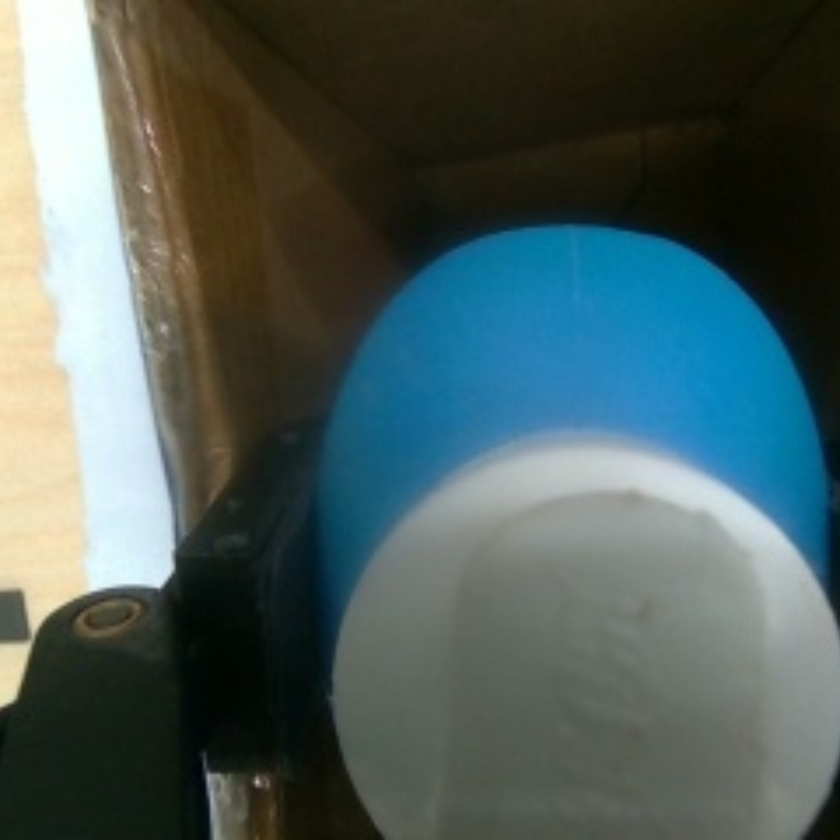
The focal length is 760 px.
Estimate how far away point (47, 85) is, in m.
0.250
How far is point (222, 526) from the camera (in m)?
0.074
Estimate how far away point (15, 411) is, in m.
0.292
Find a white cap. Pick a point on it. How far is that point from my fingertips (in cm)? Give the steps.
Where the fingertips would meet: at (538, 471), depth: about 11.4 cm
White cap: at (593, 684), depth: about 5.9 cm
Forward = object depth - fingertip depth = 5.9 - 11.4 = -5.5 cm
Right of the fingertips: about 0.0 cm
Down from the fingertips: about 1.3 cm
Distance = sqrt(forward^2 + right^2 + down^2) = sqrt((-5.5)^2 + 0.0^2 + 1.3^2) = 5.7 cm
